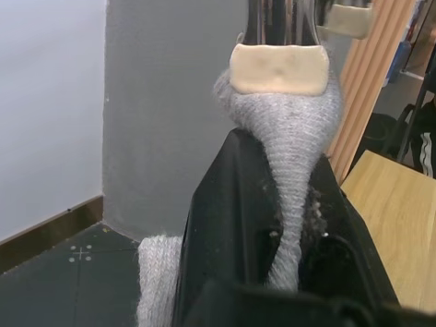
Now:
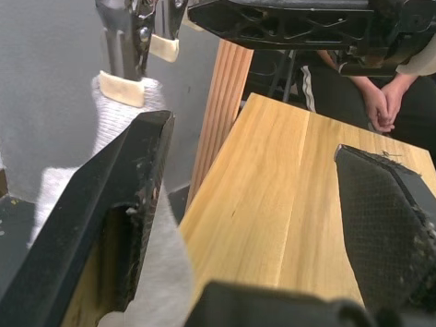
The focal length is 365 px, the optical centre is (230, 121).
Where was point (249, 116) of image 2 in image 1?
[362, 176]
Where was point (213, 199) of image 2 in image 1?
hidden
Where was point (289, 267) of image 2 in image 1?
out of view
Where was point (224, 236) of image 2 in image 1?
hidden
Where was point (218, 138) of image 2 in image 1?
hidden
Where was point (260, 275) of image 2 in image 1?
out of view
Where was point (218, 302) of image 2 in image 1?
on the gripper
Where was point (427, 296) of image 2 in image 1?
on the gripper
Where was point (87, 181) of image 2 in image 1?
on the gripper
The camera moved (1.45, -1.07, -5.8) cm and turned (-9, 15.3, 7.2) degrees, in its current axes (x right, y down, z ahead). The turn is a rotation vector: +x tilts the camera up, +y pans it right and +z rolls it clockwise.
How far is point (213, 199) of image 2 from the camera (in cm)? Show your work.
In image 1: hidden, so can't triangulate
Depth by eye ≈ 38.9 cm
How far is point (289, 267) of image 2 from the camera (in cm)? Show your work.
In image 1: out of view, so can't triangulate
Depth by eye ≈ 32.9 cm
